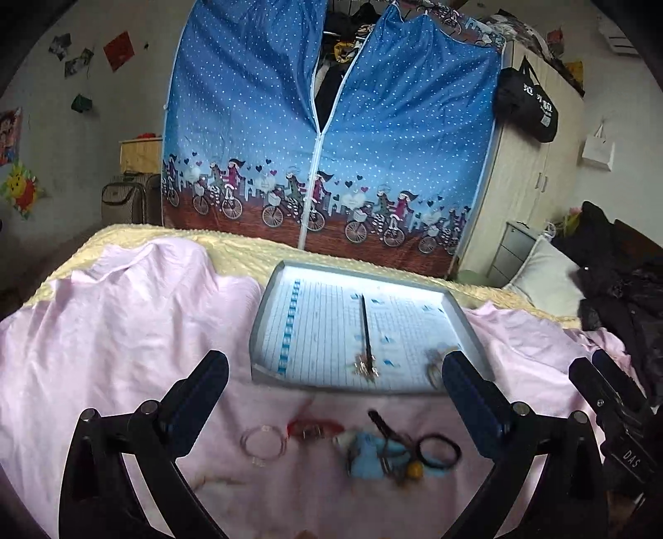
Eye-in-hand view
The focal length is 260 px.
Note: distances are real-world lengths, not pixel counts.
Operator: Now find how far the spot at pixel 534,399 is from the spot at pixel 218,453.
Robot: 0.464 m
Operator: Which sits further from the lens, the spot at pixel 440,192 or the spot at pixel 218,453?
Robot: the spot at pixel 440,192
Operator: What depth would a depth sensor at the camera report for the spot at pixel 506,156?
Robot: 0.942 m
Operator: The spot at pixel 277,301 vs the spot at pixel 536,216, which is nearer the lens?
Robot: the spot at pixel 277,301
Operator: Guess how far the spot at pixel 534,399 is from the lens.
Robot: 0.291 m
Operator: Are the camera and the spot at pixel 344,340 less than 0.2 m apart? (yes/no)
Robot: no
Operator: The spot at pixel 344,340 to the spot at pixel 277,301, how far?
Robot: 0.127 m
